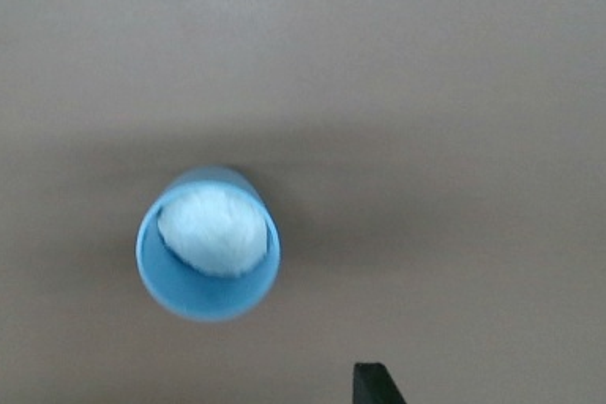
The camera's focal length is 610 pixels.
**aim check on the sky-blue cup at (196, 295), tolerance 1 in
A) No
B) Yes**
A

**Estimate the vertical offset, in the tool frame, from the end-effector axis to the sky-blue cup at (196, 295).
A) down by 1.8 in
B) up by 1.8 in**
A

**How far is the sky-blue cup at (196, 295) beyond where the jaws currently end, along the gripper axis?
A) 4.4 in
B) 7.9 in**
B

